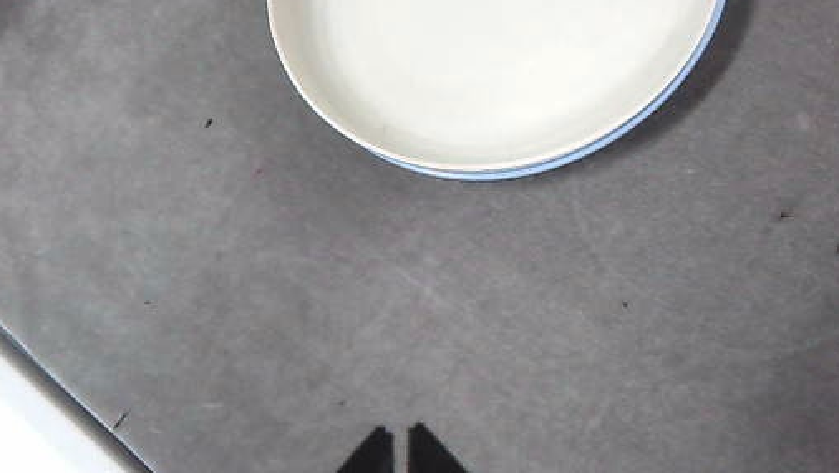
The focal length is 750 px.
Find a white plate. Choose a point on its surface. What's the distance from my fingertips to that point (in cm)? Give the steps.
Where the fingertips would meet: pixel (402, 451), depth: about 12.3 cm
White plate: pixel (480, 25), depth: about 35.9 cm
Forward = object depth - fingertip depth = 35.9 - 12.3 = 23.6 cm
Right of the fingertips: about 3.9 cm
Down from the fingertips: about -14.7 cm
Distance = sqrt(forward^2 + right^2 + down^2) = sqrt(23.6^2 + 3.9^2 + (-14.7)^2) = 28.1 cm
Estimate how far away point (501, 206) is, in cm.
34.1
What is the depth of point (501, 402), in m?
0.32
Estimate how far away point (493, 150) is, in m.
0.34
